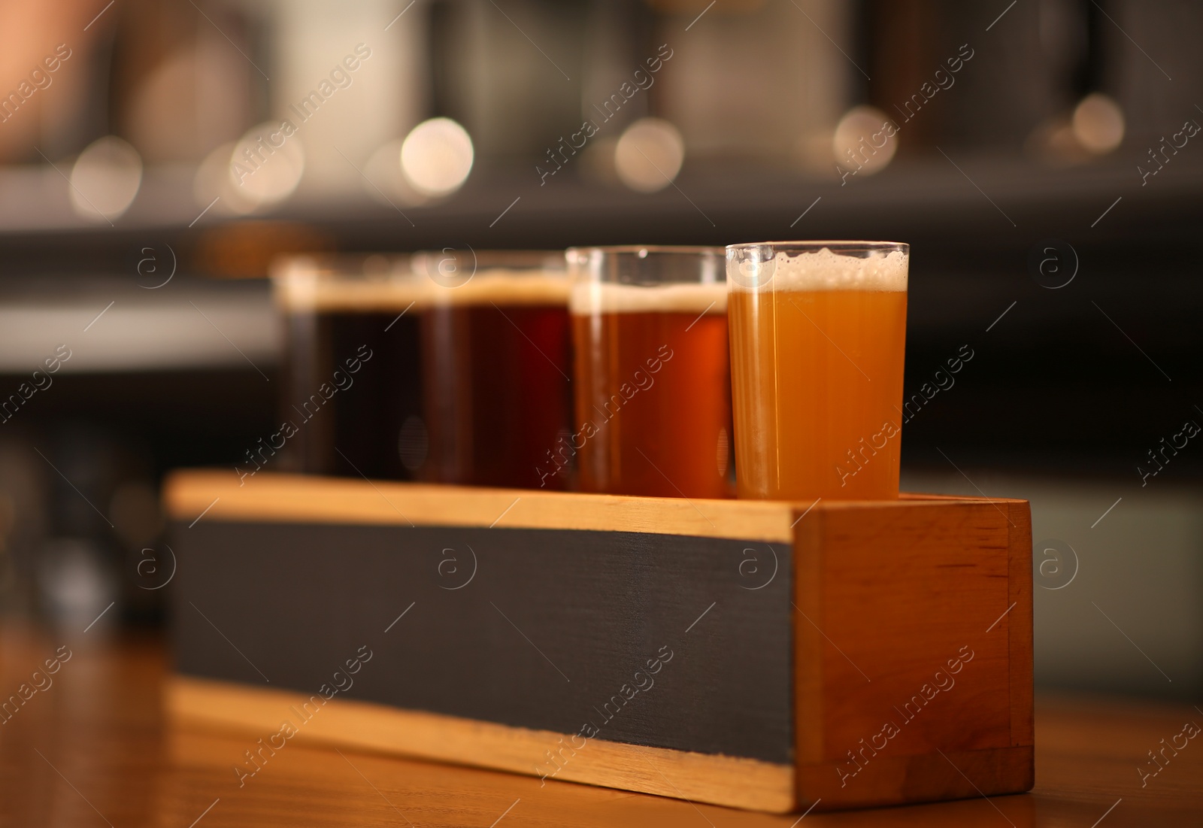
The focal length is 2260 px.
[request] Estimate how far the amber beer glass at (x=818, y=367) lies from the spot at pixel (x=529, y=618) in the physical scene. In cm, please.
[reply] 13.7cm.
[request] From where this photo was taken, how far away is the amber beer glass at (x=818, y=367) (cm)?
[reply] 72.2cm.
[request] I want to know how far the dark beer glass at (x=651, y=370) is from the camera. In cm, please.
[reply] 77.2cm.
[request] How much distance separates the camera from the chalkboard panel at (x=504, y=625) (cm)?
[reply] 78.3cm.
